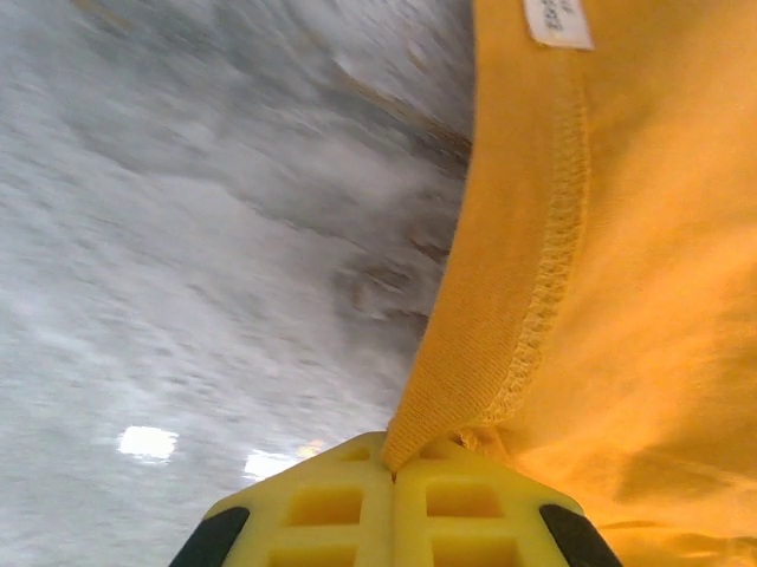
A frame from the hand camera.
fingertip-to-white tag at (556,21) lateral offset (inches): right 1.9
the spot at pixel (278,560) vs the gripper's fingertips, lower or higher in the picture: lower
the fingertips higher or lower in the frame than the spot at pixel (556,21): lower
